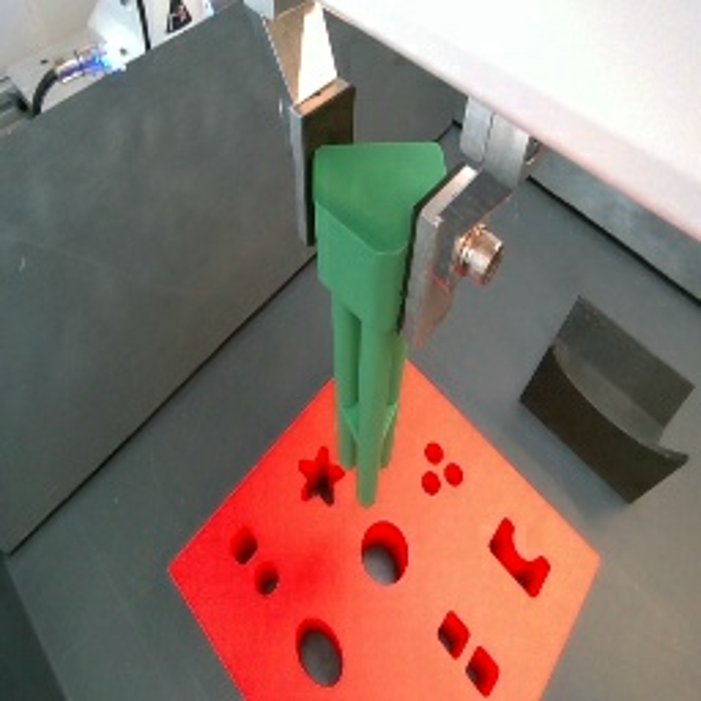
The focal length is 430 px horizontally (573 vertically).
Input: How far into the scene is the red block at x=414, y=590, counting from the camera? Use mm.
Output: 307
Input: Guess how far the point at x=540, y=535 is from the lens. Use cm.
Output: 33
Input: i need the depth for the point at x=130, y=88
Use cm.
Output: 36
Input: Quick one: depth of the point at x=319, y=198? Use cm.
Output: 14
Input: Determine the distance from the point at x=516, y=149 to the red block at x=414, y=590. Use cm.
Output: 26
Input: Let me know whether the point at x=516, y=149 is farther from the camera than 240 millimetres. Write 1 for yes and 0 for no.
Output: 0
